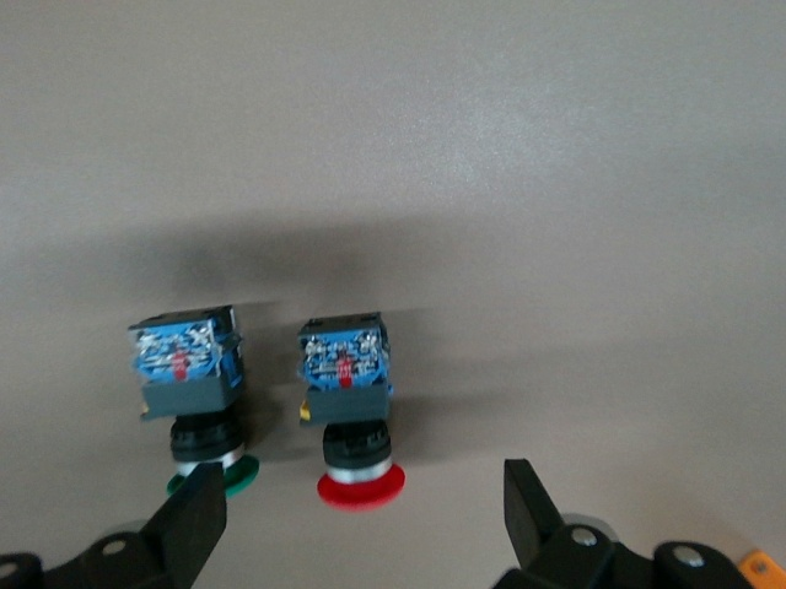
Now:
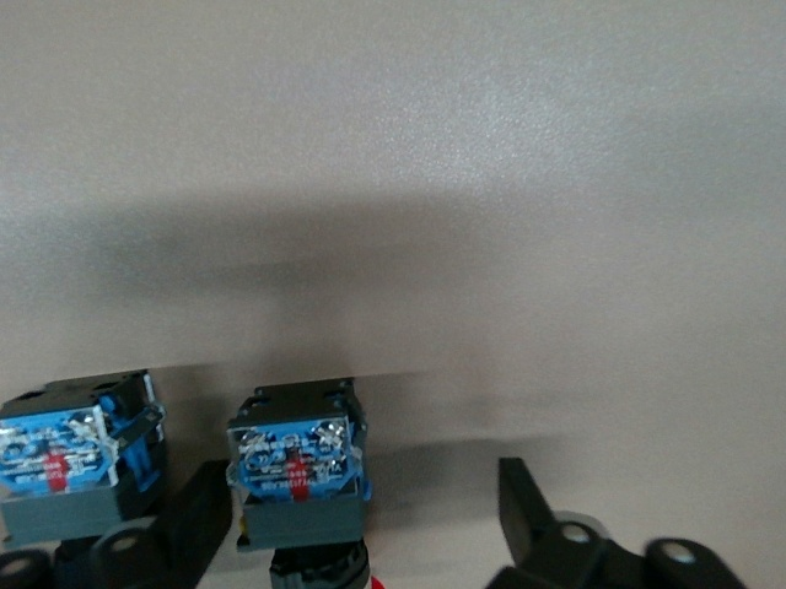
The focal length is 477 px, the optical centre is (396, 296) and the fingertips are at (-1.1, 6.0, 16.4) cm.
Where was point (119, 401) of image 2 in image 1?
[219, 321]
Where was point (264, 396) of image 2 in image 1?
[318, 322]
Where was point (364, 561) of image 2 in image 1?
[387, 440]
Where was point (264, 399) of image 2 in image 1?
[318, 323]
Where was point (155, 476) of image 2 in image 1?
[239, 379]
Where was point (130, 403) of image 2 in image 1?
[226, 323]
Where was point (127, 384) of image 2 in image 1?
[222, 311]
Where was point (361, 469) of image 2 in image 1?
[387, 371]
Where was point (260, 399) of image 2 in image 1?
[316, 323]
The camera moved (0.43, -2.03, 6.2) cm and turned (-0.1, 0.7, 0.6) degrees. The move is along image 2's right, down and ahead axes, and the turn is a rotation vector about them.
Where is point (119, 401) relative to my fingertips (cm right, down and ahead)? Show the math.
In image 1: (219, 321)
Lens distortion: small
With the camera's turn undone = (219, 321) rotated by (0.1, -0.7, -0.6) degrees = (213, 322)
Shift in x = 213 − 119 = 94 px
Pixels from centre = 213 − 396 = -183 px
Depth = (focal length × move right − pixels from centre × move ahead) ÷ shift = (477 × 0.43 − (-183) × 6.2) ÷ 94 = (205.11 − (-1134.6)) ÷ 94 = 1339.71 ÷ 94 = 14.3 cm
Right of the camera = (x − centre x) × depth ÷ focal length = (119 − 396) × 14.3 ÷ 477 = -8.3 cm
Down from the camera = (y − centre y) × depth ÷ focal length = (401 − 296) × 14.3 ÷ 477 = 3.1 cm
From the fingertips = (right, down, depth) − fingertips = (-8.3, 3.1, 14.3) − (-1.1, 6.0, 16.4) = (-7.2, -2.9, -2.1) cm
Between the fingers? no
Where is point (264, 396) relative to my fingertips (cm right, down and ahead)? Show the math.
In image 1: (318, 322)
Lens distortion: small
With the camera's turn undone = (318, 322) rotated by (0.1, -0.7, -0.6) degrees = (312, 322)
Shift in y = 322 − 396 = -74 px
Pixels from centre = 322 − 296 = 26 px
Depth = (focal length × move down − pixels from centre × move ahead) ÷ shift = (477 × (-2.03) − 26 × 6.2) ÷ (-74) = (-968.31 − 161.2) ÷ (-74) = -1129.51 ÷ (-74) = 15.3 cm
Right of the camera = (x − centre x) × depth ÷ focal length = (264 − 396) × 15.3 ÷ 477 = -4.2 cm
Down from the camera = (y − centre y) × depth ÷ focal length = (396 − 296) × 15.3 ÷ 477 = 3.2 cm
From the fingertips = (right, down, depth) − fingertips = (-4.2, 3.2, 15.3) − (-1.1, 6.0, 16.4) = (-3.1, -2.8, -1.1) cm
Between the fingers? no
